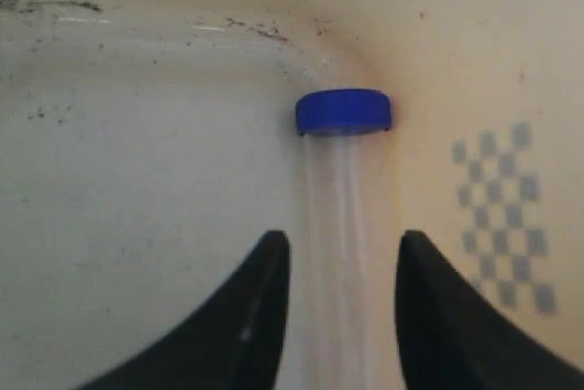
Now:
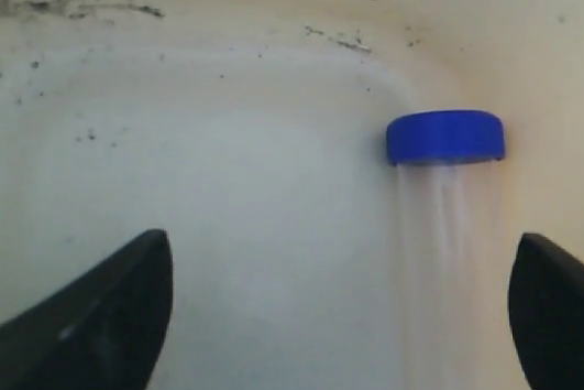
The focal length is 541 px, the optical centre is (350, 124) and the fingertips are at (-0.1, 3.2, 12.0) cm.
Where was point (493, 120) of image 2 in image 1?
[381, 97]
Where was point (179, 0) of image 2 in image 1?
out of view
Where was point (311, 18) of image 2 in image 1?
[233, 11]
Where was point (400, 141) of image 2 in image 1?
[304, 115]
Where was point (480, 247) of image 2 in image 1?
[370, 203]
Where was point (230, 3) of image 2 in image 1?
[160, 0]
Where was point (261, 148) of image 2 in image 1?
[190, 123]
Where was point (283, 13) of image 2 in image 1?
[207, 8]
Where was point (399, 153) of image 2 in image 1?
[303, 125]
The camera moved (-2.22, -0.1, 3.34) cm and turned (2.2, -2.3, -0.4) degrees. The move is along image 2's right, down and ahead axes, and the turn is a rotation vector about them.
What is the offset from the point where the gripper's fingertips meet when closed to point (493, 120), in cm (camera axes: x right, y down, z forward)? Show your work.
Same point in image 1: (381, 97)
Lens distortion: small
With the camera's turn undone = (381, 97) rotated by (-2.2, 2.3, 0.4) degrees = (403, 118)
Shift in x = 403 − 493 = -90 px
Pixels from centre = 403 − 350 = 53 px
Depth = (focal length × move right − pixels from centre × move ahead) / shift = (541 × (-2.22) − 53 × 3.34) / (-90) = (-1201.02 − 177.02) / (-90) = -1378.04 / (-90) = 15.3 cm
Right of the camera = (x − centre x) × depth / focal length = (493 − 350) × 15.3 / 541 = 4.0 cm
Down from the camera = (y − centre y) × depth / focal length = (120 − 124) × 15.3 / 541 = -0.1 cm
Offset = (right, down, depth) − fingertips = (4.0, -0.1, 15.3) − (-0.1, 3.2, 12.0) = (4.1, -3.3, 3.3) cm
Between the fingers? no
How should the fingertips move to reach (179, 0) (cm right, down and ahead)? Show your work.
Same point in image 1: out of view, so can't triangulate
Estimated depth ≈ 15.0 cm
Right of the camera = (x − centre x) × depth / focal length = (179 − 350) × 15.0 / 541 = -4.7 cm
Down from the camera = (y − centre y) × depth / focal length = (0 − 124) × 15.0 / 541 = -3.4 cm
Offset = (right, down, depth) − fingertips = (-4.7, -3.4, 15.0) − (-0.1, 3.2, 12.0) = (-4.6, -6.6, 3.0) cm
Between the fingers? no
